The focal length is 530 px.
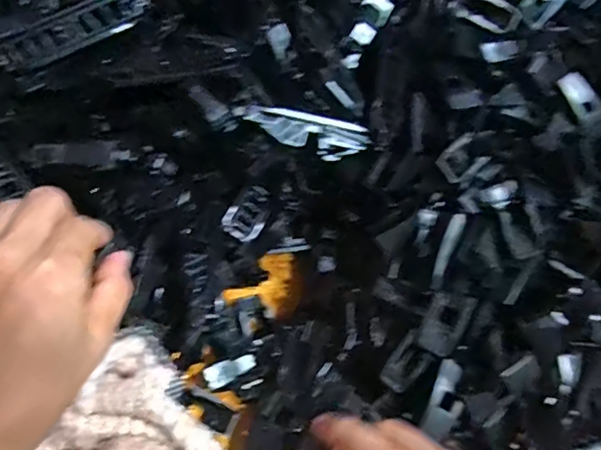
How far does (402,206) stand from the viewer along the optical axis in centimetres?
29.8

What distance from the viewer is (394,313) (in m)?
0.276

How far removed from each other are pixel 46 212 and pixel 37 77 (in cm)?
9.4

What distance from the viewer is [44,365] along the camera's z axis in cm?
20.5

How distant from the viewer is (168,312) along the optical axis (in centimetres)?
30.8

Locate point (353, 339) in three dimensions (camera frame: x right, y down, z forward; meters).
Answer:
(0.028, 0.061, 0.284)

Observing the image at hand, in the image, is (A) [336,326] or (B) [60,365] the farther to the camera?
(A) [336,326]

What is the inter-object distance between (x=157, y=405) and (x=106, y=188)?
0.115 m

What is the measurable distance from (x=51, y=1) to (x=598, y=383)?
36.2cm

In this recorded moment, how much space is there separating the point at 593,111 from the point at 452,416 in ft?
0.654

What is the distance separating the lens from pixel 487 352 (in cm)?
25.5

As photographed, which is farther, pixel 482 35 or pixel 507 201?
pixel 482 35

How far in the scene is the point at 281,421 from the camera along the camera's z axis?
28.2cm

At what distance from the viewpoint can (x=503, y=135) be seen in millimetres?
315

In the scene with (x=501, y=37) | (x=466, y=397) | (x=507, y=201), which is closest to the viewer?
(x=466, y=397)

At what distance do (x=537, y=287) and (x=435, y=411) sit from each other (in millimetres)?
86

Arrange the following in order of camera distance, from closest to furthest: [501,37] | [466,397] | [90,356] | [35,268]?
[35,268] < [90,356] < [466,397] < [501,37]

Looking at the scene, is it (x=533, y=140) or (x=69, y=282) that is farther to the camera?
(x=533, y=140)

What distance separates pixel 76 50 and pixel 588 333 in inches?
12.14

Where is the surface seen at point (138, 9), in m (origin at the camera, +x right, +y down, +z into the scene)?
(-0.087, -0.117, 0.287)

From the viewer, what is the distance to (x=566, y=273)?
277 millimetres

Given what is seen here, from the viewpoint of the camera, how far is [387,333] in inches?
10.79

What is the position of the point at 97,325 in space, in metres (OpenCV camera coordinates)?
(-0.091, 0.045, 0.238)
